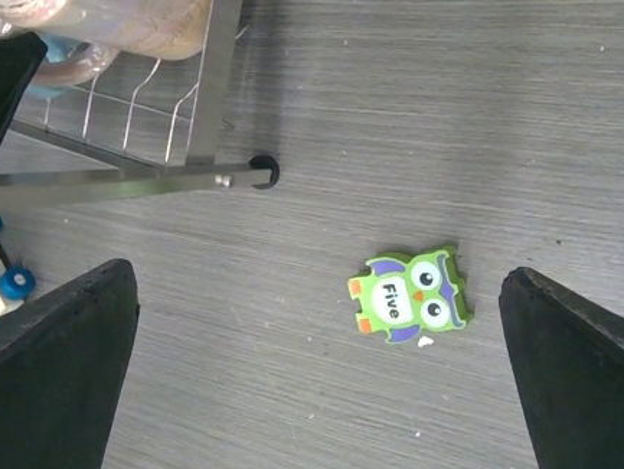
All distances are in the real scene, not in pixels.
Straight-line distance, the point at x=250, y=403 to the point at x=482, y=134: 258 millimeters.
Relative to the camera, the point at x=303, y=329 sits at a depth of 441 millimeters.
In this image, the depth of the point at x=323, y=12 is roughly 399 millimeters.
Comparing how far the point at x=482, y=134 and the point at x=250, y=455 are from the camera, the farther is the point at x=250, y=455.
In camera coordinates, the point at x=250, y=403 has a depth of 471 millimeters.
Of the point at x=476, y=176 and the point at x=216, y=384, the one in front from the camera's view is the point at x=476, y=176.
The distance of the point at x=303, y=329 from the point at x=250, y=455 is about 114 millimeters.
